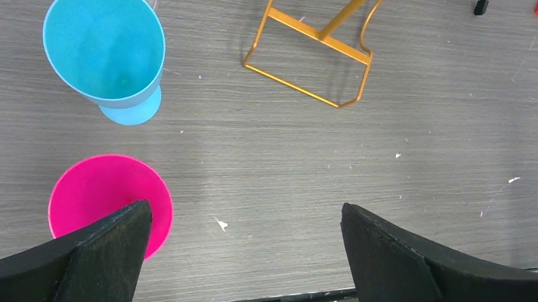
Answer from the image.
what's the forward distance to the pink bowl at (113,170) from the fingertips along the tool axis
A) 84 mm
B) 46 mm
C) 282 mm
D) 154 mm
A

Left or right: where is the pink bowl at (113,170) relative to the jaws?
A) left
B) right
A

